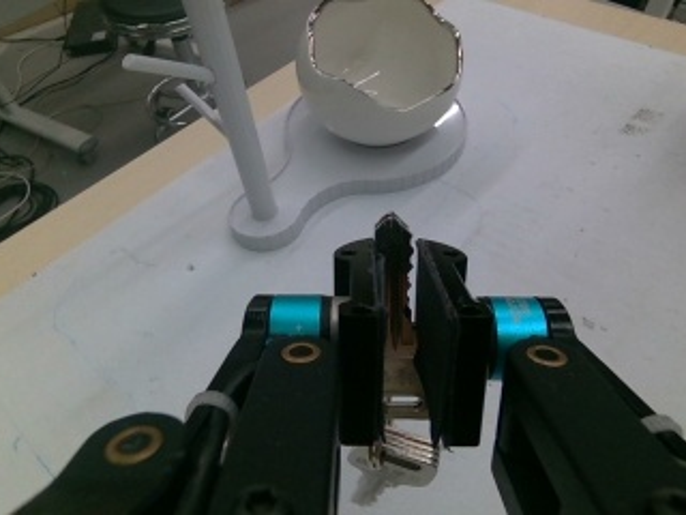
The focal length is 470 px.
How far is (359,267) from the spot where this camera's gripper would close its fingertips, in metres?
0.020

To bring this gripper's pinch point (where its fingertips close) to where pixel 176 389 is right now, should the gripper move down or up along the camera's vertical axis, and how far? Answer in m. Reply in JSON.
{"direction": "down", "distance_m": 0.076}

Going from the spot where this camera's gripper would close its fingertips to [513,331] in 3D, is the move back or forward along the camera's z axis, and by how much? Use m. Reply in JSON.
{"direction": "back", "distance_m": 0.033}

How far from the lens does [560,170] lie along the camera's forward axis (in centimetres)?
39.2

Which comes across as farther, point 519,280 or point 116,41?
point 116,41

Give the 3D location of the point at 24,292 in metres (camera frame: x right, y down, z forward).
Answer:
(-0.238, 0.027, 0.350)

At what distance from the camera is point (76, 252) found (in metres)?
0.371

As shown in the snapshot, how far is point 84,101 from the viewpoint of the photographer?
5.533ft

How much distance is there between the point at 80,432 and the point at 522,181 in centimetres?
36.7

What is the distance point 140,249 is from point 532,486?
1.168 feet

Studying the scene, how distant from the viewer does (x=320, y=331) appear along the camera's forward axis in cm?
8.4

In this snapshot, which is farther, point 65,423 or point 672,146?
point 672,146

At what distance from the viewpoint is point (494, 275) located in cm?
33.0

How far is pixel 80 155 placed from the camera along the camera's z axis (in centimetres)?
143.1

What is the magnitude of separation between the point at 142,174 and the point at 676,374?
1.494 feet

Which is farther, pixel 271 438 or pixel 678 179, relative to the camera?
pixel 678 179

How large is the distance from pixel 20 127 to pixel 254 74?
31.36 inches

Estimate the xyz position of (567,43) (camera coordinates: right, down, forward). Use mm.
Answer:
(253, -241, 517)

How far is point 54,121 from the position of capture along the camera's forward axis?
4.910 feet

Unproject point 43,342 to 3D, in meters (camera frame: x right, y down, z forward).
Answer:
(-0.205, 0.058, 0.322)

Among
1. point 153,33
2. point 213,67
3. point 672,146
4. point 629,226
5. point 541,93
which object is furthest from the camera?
point 153,33

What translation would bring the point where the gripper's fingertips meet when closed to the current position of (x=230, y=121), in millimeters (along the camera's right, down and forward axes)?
(-82, -93, 179)

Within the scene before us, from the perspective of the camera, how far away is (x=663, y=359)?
0.932ft

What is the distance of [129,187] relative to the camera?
43.8 centimetres

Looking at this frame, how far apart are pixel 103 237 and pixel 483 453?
0.324 meters

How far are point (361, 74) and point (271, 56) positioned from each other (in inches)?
61.00

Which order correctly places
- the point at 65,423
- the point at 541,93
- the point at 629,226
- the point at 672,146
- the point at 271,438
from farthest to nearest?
the point at 541,93
the point at 672,146
the point at 629,226
the point at 65,423
the point at 271,438
